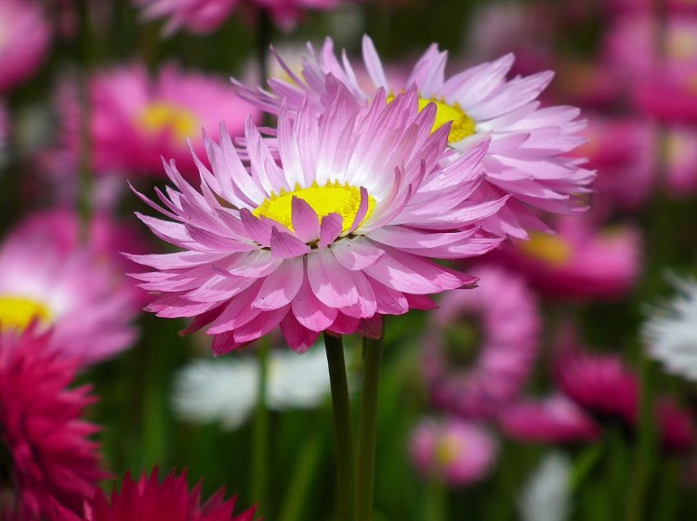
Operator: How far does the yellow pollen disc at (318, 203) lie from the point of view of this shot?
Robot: I'd estimate 8.9 in.
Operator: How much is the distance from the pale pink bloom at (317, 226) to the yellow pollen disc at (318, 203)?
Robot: 0.6 in or so.
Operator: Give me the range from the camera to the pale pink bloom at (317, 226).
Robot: Maybe 8.4 in.
